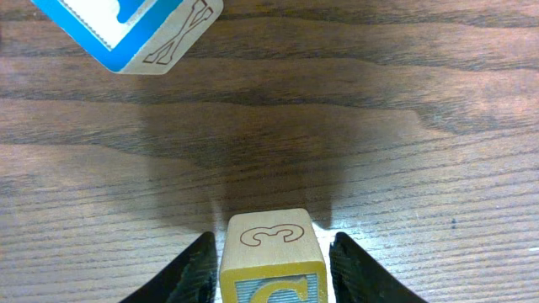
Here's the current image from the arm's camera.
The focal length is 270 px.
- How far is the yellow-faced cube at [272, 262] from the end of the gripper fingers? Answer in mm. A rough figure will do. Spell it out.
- twenty-one millimetres
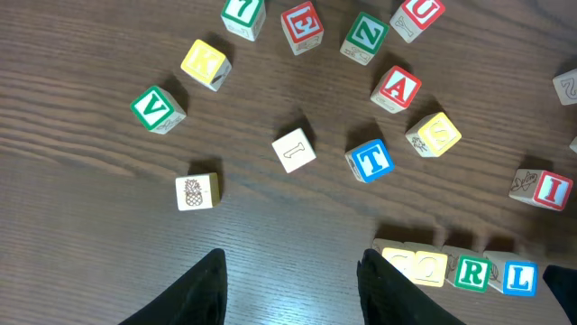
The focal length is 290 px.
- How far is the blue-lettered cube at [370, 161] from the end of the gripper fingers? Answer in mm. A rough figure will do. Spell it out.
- one hundred eighty-three millimetres
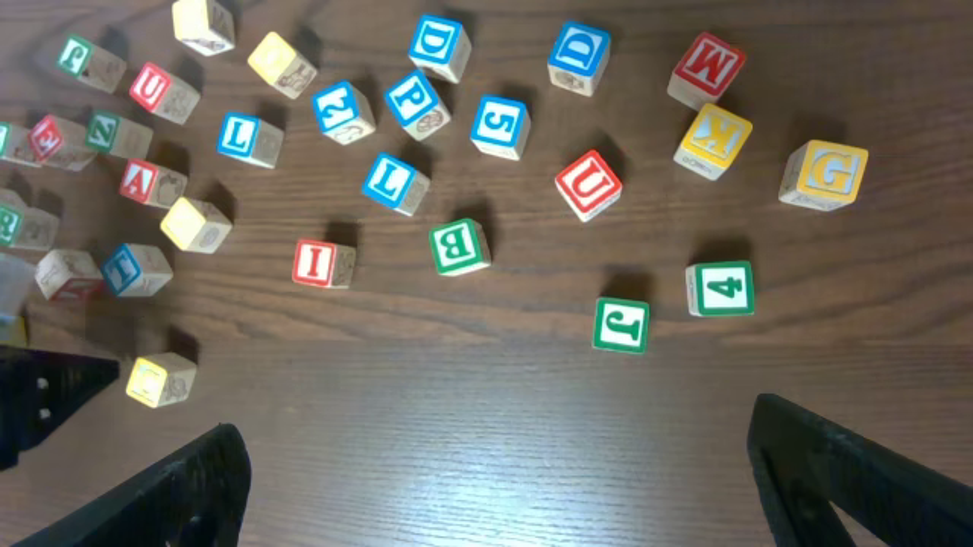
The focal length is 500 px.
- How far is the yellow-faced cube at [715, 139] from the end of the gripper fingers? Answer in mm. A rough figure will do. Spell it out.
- two hundred fifty-eight millimetres
